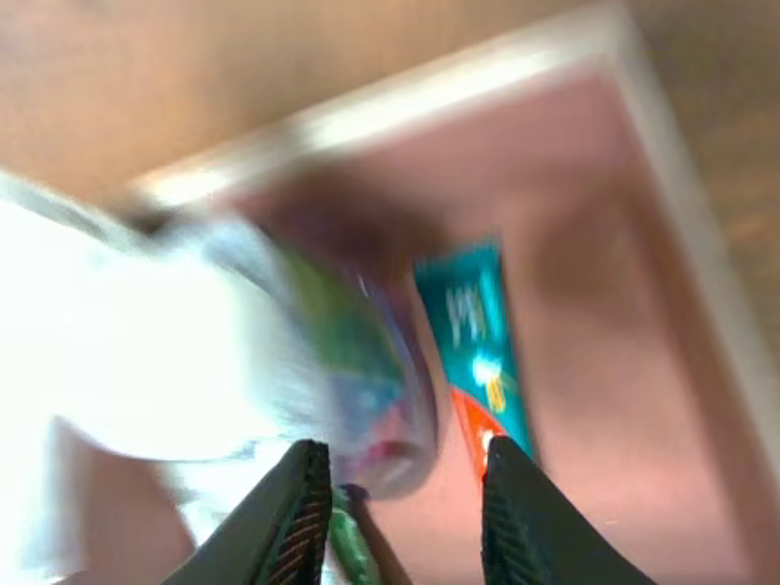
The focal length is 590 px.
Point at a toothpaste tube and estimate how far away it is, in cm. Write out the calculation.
Position in the image: (461, 278)
Endpoints: (446, 373), (514, 354)
Apparent size = √((514 - 446)² + (373 - 354)²) = 71 px
Physical size ≈ 2.6 cm
Distance = focal length · physical size / apparent size = 590 · 2.6 / 71 = 21.6 cm
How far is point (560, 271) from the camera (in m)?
0.218
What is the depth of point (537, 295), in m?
0.219
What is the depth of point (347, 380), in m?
0.151
